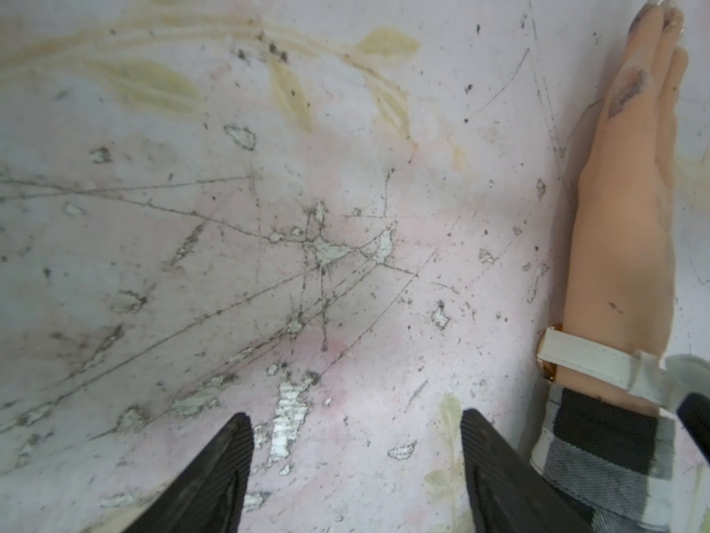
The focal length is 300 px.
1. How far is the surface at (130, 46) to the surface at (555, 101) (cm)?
19 centimeters
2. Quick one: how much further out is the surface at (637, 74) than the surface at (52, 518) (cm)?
5 centimeters
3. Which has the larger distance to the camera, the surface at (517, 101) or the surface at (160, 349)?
the surface at (517, 101)
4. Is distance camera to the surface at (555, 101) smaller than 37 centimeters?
yes
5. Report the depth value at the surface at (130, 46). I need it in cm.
9 centimeters
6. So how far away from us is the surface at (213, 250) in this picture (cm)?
10 centimeters
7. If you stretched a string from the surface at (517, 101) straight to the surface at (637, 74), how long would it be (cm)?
6 centimeters
